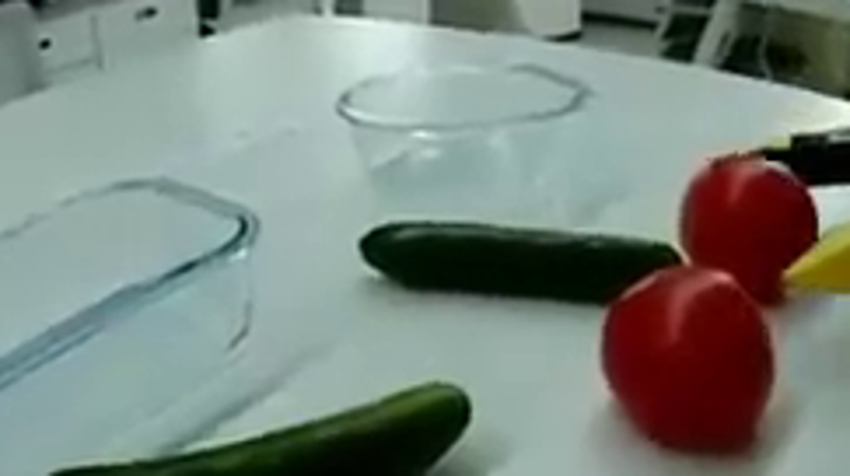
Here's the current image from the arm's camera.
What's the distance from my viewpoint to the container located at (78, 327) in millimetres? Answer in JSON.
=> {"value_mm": 245}
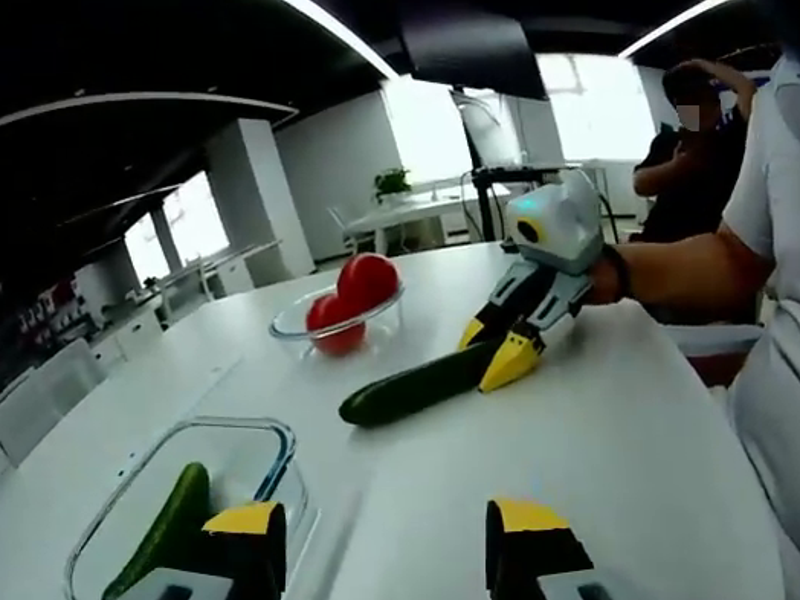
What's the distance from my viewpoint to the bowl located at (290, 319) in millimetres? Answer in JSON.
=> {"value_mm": 400}
